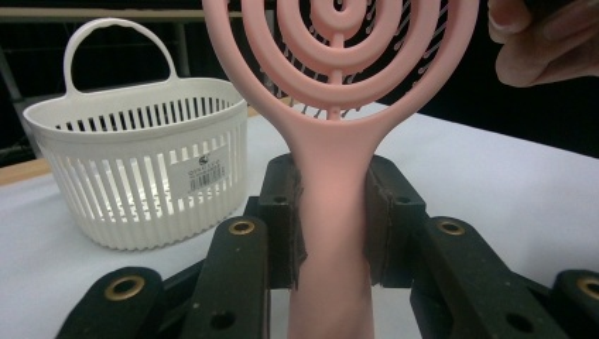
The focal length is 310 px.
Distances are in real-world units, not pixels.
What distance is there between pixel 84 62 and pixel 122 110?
152.4 centimetres

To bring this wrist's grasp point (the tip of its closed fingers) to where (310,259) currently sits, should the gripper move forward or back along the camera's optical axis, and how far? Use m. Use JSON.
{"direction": "back", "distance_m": 0.031}

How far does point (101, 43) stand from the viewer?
4.831ft

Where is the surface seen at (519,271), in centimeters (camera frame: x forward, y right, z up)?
(23.7, 17.1, -7.9)

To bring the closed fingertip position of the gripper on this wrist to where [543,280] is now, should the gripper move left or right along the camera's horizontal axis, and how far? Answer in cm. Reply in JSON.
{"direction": "right", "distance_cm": 17.5}

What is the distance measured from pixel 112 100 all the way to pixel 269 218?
25.6 cm

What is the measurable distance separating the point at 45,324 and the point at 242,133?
0.18 m

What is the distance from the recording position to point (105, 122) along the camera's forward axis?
0.27 meters

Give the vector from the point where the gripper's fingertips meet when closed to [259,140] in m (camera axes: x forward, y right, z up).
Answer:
(0.321, -0.067, 0.049)

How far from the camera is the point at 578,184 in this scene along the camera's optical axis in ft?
1.19

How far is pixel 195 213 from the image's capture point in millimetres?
243

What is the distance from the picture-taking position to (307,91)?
7.5cm

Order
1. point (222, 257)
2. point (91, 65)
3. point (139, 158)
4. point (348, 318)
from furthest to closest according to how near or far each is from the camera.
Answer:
point (91, 65) → point (139, 158) → point (348, 318) → point (222, 257)

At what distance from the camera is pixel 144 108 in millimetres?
287

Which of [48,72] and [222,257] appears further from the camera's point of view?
[48,72]

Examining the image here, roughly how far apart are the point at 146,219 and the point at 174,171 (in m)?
0.04

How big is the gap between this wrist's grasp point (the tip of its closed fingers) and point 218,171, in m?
0.15

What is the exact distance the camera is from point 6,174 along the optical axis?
14.09 inches

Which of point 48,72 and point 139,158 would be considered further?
point 48,72

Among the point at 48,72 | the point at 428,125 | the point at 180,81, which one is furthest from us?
the point at 48,72

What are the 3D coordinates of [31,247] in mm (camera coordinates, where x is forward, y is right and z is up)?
(236, -207, -60)

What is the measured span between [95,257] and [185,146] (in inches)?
4.51

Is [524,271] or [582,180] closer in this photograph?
[524,271]

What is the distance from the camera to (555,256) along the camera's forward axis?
25.3 cm

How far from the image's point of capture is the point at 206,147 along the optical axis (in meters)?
0.23

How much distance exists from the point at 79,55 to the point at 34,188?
57.45 inches

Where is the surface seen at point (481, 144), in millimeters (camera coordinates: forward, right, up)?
(455, 271, 37)
